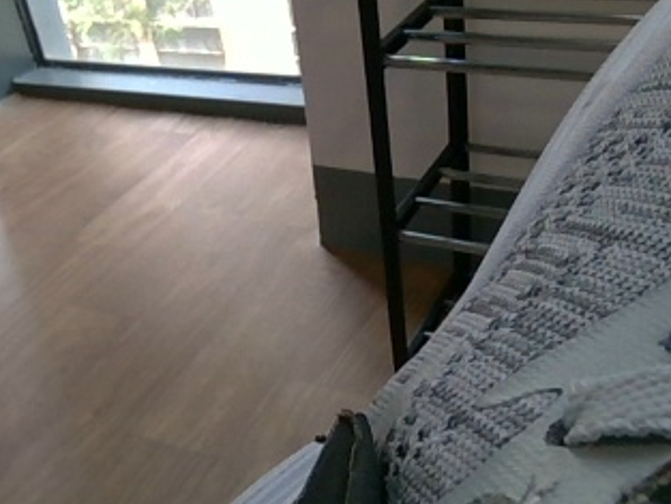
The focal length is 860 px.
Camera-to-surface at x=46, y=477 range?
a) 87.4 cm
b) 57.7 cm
a
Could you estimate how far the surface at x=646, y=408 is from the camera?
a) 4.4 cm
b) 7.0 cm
b
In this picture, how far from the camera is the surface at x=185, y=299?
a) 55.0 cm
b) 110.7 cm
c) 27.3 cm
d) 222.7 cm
b
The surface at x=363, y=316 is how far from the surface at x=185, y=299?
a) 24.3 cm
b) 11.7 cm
a
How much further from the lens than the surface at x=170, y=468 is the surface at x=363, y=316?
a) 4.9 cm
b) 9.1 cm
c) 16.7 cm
c
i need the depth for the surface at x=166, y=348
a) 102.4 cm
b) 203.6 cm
a
